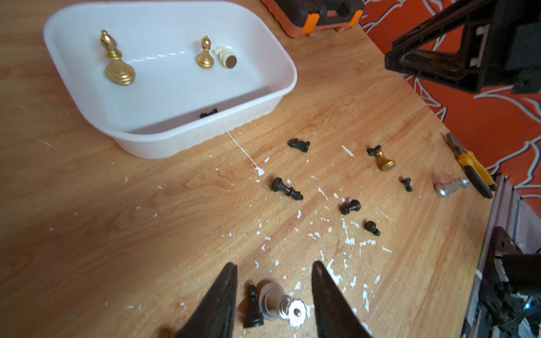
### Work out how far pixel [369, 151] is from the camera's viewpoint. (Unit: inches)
about 13.9 inches

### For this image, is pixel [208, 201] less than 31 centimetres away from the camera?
yes

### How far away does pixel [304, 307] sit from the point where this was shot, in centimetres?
about 15.2 centimetres

